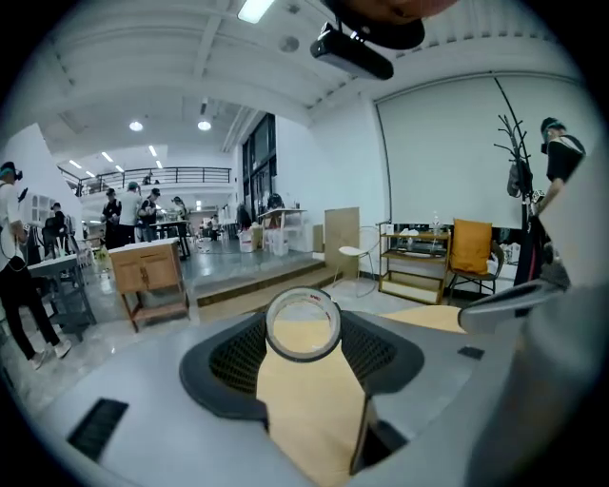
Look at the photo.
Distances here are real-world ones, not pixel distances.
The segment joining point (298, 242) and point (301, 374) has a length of 242 cm.
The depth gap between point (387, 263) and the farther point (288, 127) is 127 cm.
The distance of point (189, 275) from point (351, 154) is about 279 cm.
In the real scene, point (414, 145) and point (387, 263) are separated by 157 cm, point to point.
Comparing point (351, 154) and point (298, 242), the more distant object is point (298, 242).
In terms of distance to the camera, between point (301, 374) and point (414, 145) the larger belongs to point (414, 145).
